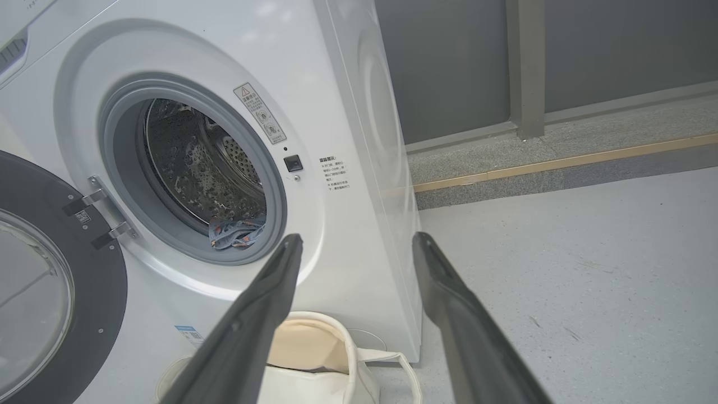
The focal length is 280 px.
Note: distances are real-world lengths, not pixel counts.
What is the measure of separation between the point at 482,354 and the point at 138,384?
3.757 feet

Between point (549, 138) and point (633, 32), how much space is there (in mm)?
508

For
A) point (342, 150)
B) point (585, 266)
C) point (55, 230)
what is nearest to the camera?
point (342, 150)

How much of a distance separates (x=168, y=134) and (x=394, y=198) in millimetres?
646

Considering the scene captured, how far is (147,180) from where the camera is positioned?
0.582 meters

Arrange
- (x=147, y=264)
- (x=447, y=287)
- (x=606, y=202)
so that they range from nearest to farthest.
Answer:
(x=447, y=287), (x=147, y=264), (x=606, y=202)

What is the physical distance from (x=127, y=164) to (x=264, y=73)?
39.0 cm

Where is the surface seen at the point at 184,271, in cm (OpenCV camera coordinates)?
(-40.1, 11.3, 63.4)

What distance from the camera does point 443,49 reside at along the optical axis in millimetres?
1225

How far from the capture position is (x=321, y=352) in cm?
58.2

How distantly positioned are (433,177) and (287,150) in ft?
2.889

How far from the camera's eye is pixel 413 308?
1.937 ft

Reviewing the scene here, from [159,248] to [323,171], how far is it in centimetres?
47.1

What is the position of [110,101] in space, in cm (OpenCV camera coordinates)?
(-39.8, -19.4, 43.1)

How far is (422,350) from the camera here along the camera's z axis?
677 mm

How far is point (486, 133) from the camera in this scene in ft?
4.442

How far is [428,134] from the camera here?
1451 millimetres

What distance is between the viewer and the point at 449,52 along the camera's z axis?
4.031 ft

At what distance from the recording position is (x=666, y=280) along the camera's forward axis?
2.070 ft

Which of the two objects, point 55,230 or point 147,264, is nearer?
point 55,230

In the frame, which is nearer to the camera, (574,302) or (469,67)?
(574,302)

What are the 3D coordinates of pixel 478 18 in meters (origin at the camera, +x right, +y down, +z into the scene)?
(0.504, -0.856, 1.137)

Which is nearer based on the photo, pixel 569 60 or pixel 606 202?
pixel 606 202
